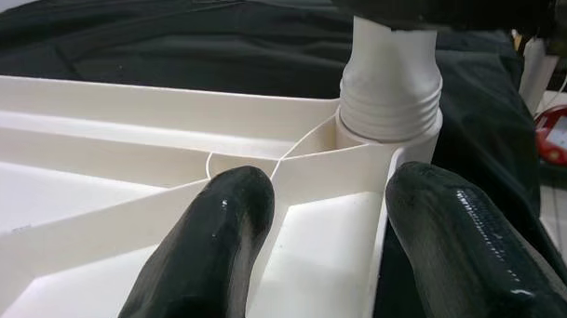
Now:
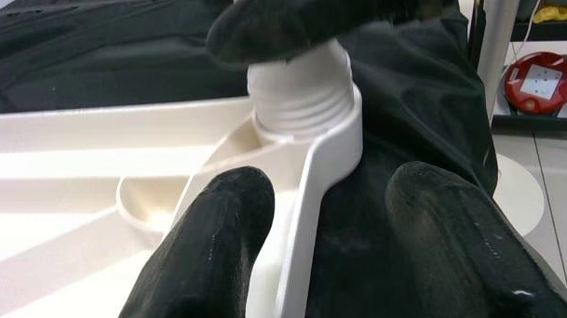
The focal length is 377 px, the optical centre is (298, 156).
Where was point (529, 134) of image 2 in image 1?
[549, 184]
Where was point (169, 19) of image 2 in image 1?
[234, 19]
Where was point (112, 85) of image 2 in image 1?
[178, 71]
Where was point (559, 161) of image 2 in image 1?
out of view
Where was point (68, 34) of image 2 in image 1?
[136, 19]
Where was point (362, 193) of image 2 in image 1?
hidden
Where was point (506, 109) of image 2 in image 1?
hidden
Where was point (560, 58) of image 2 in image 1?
out of view
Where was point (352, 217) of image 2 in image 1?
hidden
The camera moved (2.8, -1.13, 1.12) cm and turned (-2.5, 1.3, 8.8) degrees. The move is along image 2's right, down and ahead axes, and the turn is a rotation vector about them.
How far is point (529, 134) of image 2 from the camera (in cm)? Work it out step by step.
Same point in image 1: (549, 184)
Lens distortion: small
Corrected for the turn = (549, 184) rotated by (2.5, -1.3, -8.8) degrees = (537, 130)
Shift in x = 537 − 529 = 8 px, too small to triangulate
Estimated depth ≈ 103.6 cm
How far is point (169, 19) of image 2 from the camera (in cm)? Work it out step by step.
Same point in image 1: (234, 19)
Lens distortion: small
Corrected for the turn = (234, 19) rotated by (2.5, -1.3, -8.8) degrees = (202, 12)
Shift in x = 202 − 169 = 33 px
Pixels from centre = 202 − 298 = -96 px
Depth = (focal length × move right − pixels from centre × move ahead) / shift = (377 × 2.8 − (-96) × 1.12) / 33 = (1055.6 − (-107.52)) / 33 = 1163.12 / 33 = 35.2 cm
